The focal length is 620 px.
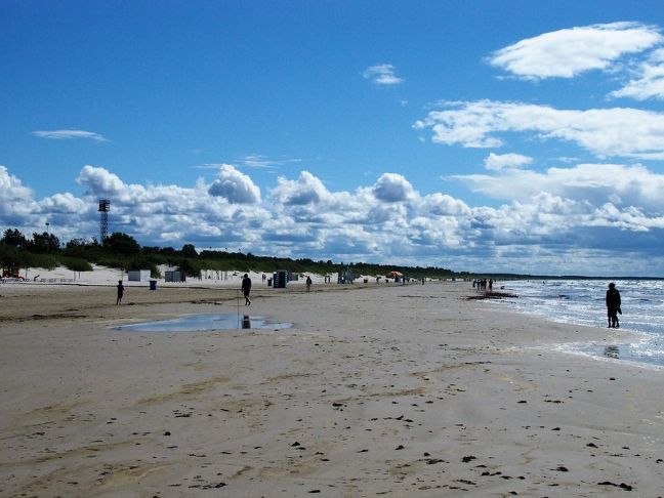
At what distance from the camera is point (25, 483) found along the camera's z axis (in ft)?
17.9

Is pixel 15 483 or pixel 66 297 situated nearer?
pixel 15 483

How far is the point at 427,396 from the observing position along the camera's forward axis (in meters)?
9.60

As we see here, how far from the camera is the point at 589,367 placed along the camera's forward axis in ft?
43.4

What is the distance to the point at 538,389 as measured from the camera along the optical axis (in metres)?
10.3

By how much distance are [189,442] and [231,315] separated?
72.3ft

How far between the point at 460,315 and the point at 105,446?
27.0m

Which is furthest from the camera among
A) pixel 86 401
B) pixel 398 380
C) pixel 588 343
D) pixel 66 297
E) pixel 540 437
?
pixel 66 297

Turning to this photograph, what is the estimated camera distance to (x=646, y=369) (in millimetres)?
13273

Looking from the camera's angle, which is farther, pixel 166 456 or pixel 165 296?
pixel 165 296

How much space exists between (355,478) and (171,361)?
835 centimetres

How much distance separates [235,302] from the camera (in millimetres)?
39843

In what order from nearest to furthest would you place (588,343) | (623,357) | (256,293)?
(623,357) < (588,343) < (256,293)

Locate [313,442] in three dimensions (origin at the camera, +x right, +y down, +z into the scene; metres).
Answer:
(-0.21, 2.15, 6.90)

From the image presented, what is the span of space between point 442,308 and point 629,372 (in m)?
25.7

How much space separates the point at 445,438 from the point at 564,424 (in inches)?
69.9

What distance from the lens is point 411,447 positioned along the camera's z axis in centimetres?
668

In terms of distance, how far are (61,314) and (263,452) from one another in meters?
23.7

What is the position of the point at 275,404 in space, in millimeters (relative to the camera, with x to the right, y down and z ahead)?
(-819, 2237, 8914)

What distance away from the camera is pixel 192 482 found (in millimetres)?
5492

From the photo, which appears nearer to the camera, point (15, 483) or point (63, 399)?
point (15, 483)

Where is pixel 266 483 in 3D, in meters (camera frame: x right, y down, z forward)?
(-0.57, 2.07, 5.46)

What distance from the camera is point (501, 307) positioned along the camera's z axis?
40937mm
